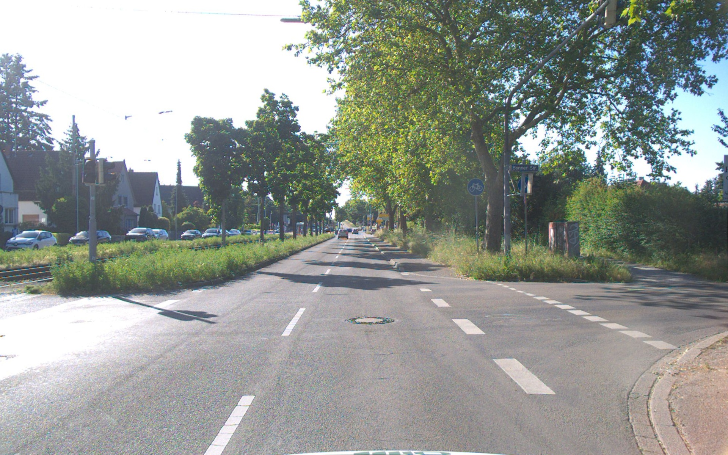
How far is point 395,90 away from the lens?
21417mm

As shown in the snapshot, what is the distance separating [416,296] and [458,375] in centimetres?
702

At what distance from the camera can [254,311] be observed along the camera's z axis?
1080 cm

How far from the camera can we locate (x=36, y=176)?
2461 inches

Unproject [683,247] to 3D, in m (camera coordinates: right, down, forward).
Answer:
(9.75, 0.70, 19.04)

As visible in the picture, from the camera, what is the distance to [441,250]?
27.1m

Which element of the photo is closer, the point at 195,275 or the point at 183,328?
the point at 183,328

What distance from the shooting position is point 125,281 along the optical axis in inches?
568

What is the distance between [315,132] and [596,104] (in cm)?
2486

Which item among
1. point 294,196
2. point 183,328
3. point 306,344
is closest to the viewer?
point 306,344

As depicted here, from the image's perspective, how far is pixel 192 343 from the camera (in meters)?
7.86

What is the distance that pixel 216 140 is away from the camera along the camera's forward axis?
2270 cm

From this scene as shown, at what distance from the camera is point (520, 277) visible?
693 inches

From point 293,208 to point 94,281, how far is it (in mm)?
40017

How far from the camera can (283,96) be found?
4451cm

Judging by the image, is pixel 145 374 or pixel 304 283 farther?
pixel 304 283

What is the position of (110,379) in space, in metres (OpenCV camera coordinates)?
(-2.55, 1.46, 6.03)

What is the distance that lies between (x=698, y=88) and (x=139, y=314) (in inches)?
599

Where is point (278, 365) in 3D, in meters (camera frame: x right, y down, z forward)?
(-1.00, 1.47, 6.69)

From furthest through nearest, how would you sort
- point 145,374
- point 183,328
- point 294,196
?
point 294,196, point 183,328, point 145,374

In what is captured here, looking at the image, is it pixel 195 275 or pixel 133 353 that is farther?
pixel 195 275

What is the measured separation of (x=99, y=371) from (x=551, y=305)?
7937 mm

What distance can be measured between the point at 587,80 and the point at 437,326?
47.5 feet
